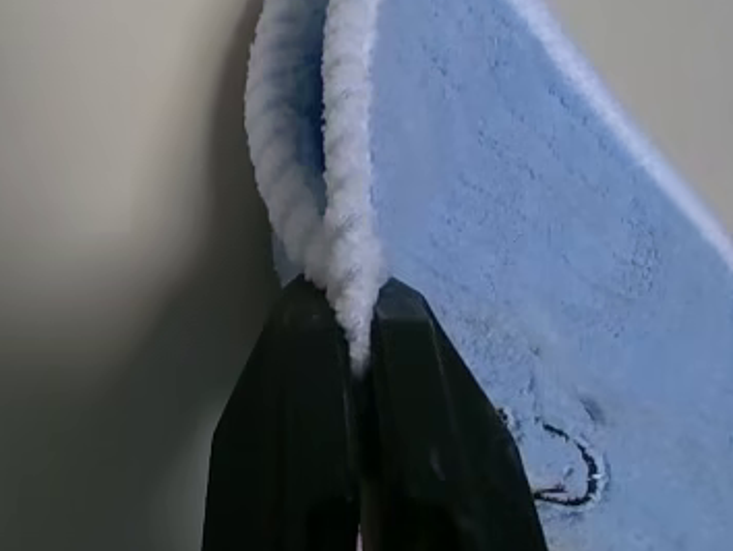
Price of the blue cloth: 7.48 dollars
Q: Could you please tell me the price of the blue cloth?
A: 7.48 dollars
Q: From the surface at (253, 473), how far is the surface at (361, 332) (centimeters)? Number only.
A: 3.0
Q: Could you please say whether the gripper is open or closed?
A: Closed, or nearly so, on the cloth's edge
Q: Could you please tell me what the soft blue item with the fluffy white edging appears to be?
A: A cloth, probably a towel
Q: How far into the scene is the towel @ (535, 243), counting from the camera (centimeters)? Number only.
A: 17.2
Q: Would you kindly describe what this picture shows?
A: A black two-fingered gripper is at the white-edged border of a light blue cloth, which has a small dark curved mark on it, against a plain greyish background.
